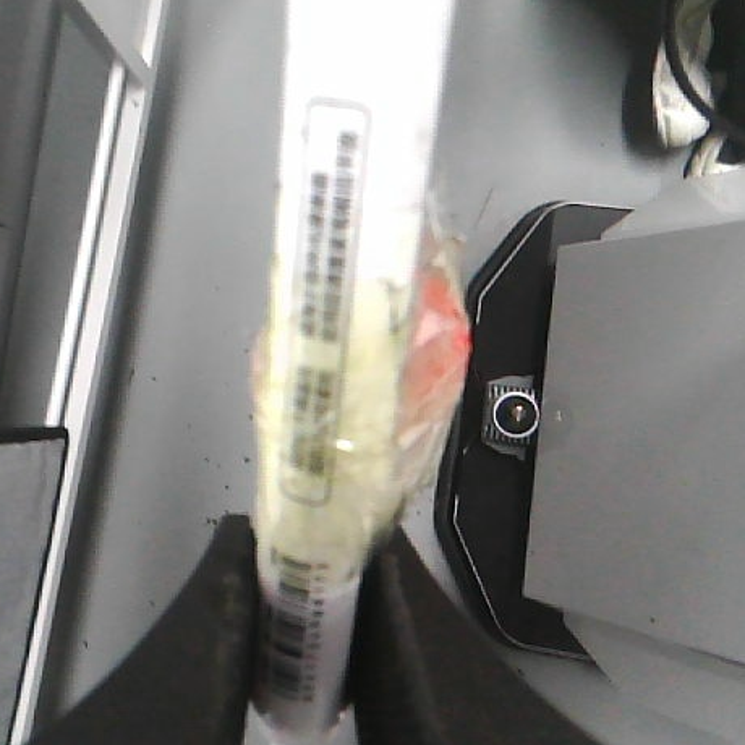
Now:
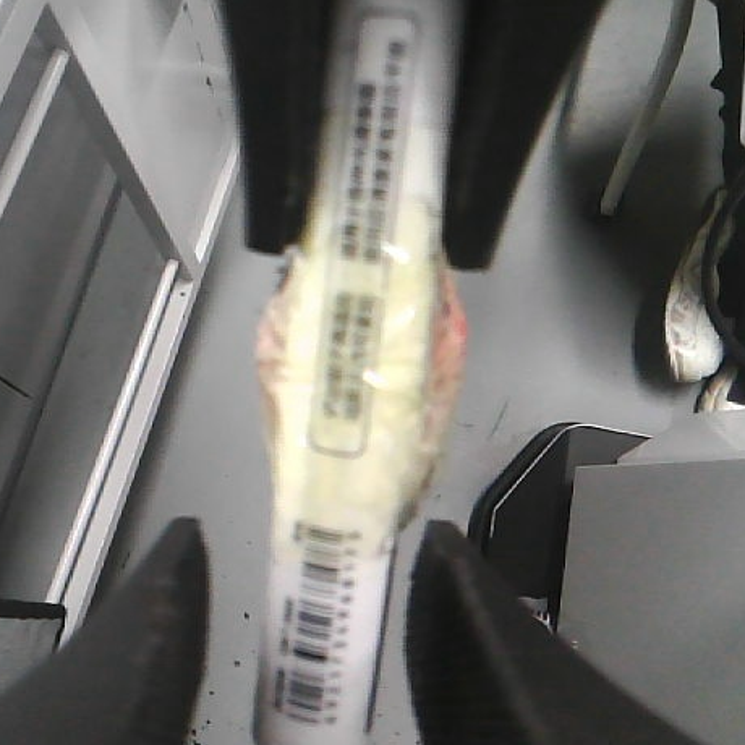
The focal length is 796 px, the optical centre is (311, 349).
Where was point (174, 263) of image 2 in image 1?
[118, 69]
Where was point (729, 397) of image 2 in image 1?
[719, 158]
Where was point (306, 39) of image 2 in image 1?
moved
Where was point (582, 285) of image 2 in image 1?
[567, 51]
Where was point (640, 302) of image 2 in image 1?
[629, 63]
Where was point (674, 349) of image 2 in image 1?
[663, 112]
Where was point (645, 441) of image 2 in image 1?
[629, 213]
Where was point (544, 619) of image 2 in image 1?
[531, 395]
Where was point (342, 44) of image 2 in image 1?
moved
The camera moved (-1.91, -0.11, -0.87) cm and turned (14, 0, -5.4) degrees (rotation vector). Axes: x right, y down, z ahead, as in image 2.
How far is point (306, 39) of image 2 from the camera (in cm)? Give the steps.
Match in image 1: it moved, so can't triangulate
Depth ≈ 7.2 cm
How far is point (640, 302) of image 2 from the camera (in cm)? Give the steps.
Match in image 1: (629, 63)
Lens distortion: small
Corrected for the turn = (629, 63) rotated by (-14, 0, 5.4) degrees = (628, 297)
Shift in x = 628 - 640 = -12 px
Pixels from centre = 628 - 311 = 317 px
Depth = (focal length * move right - pixels from centre * move ahead) / shift = (796 * (-1.91) - 317 * (-0.87)) / (-12) = (-1520.36 - (-275.79)) / (-12) = -1244.57 / (-12) = 103.7 cm
